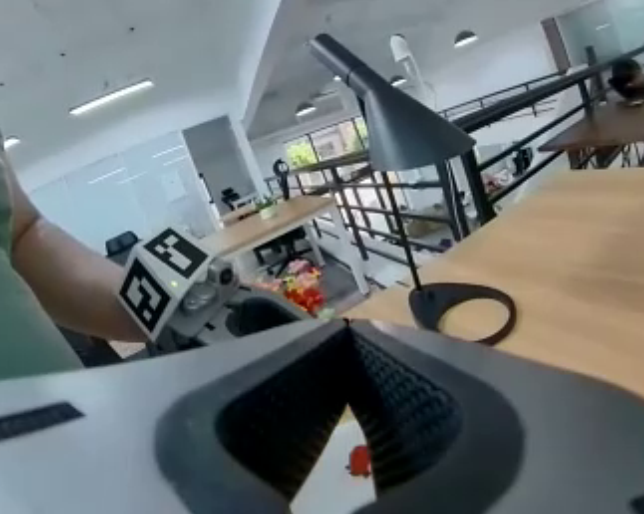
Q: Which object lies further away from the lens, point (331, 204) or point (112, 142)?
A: point (112, 142)
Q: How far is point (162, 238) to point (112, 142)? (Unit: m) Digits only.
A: 5.54
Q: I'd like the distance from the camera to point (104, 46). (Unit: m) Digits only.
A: 3.20
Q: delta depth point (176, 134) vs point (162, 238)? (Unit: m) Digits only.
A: 4.41
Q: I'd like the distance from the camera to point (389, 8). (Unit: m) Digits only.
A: 4.72
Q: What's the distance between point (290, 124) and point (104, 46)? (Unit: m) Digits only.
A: 3.97
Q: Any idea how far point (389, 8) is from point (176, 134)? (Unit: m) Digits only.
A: 4.98
